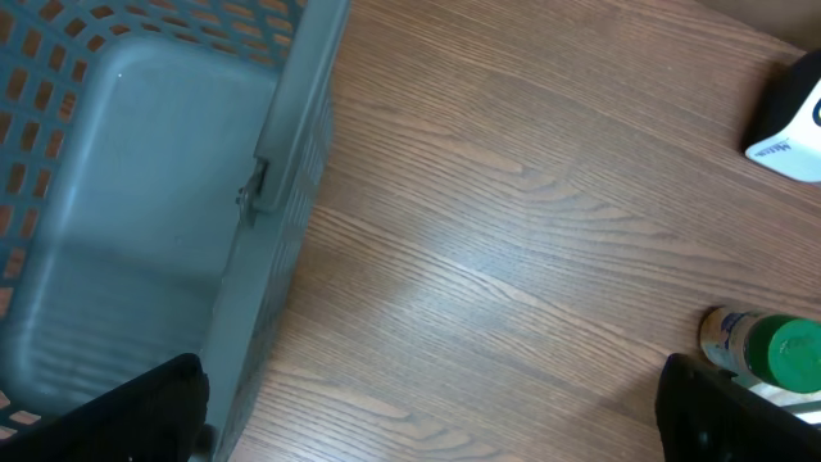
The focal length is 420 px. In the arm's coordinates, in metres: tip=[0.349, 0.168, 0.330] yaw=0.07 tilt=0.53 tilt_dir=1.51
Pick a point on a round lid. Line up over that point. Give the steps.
Round lid: pixel (785, 335)
Going straight down, the gripper lands at: (387, 286)
Gap right in the picture ≈ 0.348 m
Gap up in the picture ≈ -0.037 m
Picture right, in the arm's axes = (cos(yaw), sin(yaw)) = (cos(0.07), sin(0.07)) = (0.998, 0.070)
Picture up, in the arm's axes = (-sin(yaw), cos(yaw)) = (-0.070, 0.998)
Move = gap right * picture right + gap up * picture up = 0.348 * (0.998, 0.070) + (-0.037) * (-0.070, 0.998) = (0.350, -0.013) m
Target = tip + move = (0.349, 0.168) + (0.350, -0.013) = (0.699, 0.155) m
Distance to move = sqrt(0.350^2 + (-0.013)^2) = 0.350 m
Lined up before moving (within 0.02 m)? 0.350 >= 0.02, so no
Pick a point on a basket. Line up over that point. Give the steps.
Basket: pixel (167, 117)
Going straight down, the gripper lands at: (387, 286)
Gap right in the picture ≈ -0.218 m
Gap up in the picture ≈ 0.165 m
Picture right, in the arm's axes = (cos(yaw), sin(yaw)) = (cos(0.07), sin(0.07)) = (0.998, 0.070)
Picture up, in the arm's axes = (-sin(yaw), cos(yaw)) = (-0.070, 0.998)
Move = gap right * picture right + gap up * picture up = -0.218 * (0.998, 0.070) + 0.165 * (-0.070, 0.998) = (-0.229, 0.149) m
Target = tip + move = (0.349, 0.168) + (-0.229, 0.149) = (0.120, 0.317) m
Distance to move = sqrt((-0.229)^2 + 0.149^2) = 0.273 m
Lined up before moving (within 0.02 m)? 0.273 >= 0.02, so no
